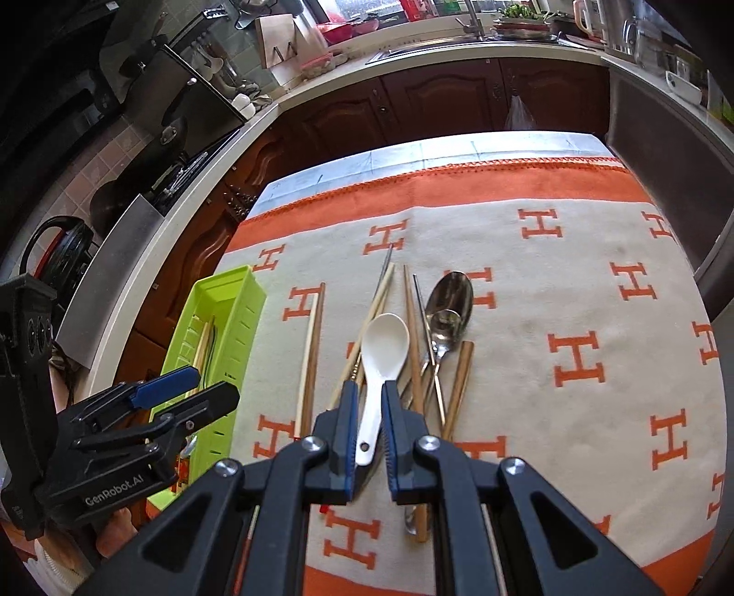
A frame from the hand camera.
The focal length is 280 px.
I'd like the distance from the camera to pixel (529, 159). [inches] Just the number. 11.7
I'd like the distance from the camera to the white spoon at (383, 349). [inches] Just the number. 9.0
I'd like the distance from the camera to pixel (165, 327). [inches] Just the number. 17.4
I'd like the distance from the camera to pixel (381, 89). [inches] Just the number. 25.2
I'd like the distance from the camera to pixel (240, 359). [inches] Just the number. 11.0
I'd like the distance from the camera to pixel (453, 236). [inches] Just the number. 10.8
